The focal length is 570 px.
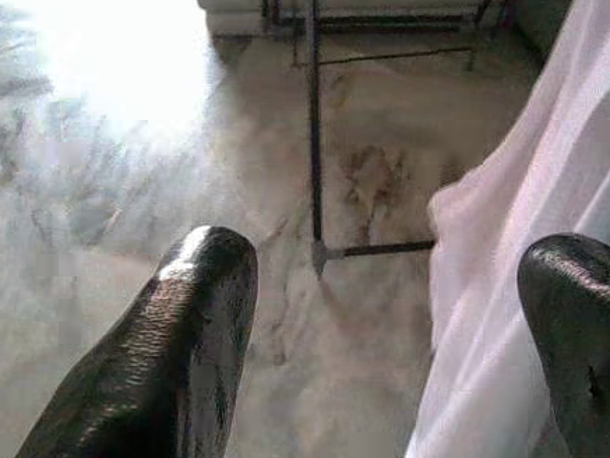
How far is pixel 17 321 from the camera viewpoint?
896mm

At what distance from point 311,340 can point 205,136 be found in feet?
1.728

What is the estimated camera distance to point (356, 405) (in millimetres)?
822

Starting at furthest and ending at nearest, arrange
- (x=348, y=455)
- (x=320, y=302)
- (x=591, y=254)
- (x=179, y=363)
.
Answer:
1. (x=320, y=302)
2. (x=348, y=455)
3. (x=591, y=254)
4. (x=179, y=363)

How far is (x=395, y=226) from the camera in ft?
3.402

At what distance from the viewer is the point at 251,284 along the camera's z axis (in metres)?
0.100

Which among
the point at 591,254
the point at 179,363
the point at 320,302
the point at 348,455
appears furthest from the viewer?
the point at 320,302

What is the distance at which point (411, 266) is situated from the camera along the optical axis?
39.00 inches

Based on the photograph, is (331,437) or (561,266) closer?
(561,266)

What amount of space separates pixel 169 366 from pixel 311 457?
0.769 m

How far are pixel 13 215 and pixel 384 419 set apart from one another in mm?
724

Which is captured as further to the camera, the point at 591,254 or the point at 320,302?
the point at 320,302

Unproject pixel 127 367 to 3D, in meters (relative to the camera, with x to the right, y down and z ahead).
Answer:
(-0.019, 0.015, 0.062)

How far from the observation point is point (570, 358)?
0.081m

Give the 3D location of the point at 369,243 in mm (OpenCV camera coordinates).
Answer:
(115, 26, 1007)

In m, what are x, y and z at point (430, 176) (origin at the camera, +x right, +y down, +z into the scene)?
(0.255, -0.106, 1.137)

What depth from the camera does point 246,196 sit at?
108.8 centimetres

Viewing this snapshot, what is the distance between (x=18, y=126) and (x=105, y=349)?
1.274 metres

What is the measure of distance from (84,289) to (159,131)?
403 mm

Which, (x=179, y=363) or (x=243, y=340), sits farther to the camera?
(x=243, y=340)

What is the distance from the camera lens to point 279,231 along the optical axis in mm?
1034

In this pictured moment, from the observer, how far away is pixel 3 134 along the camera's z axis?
1174mm
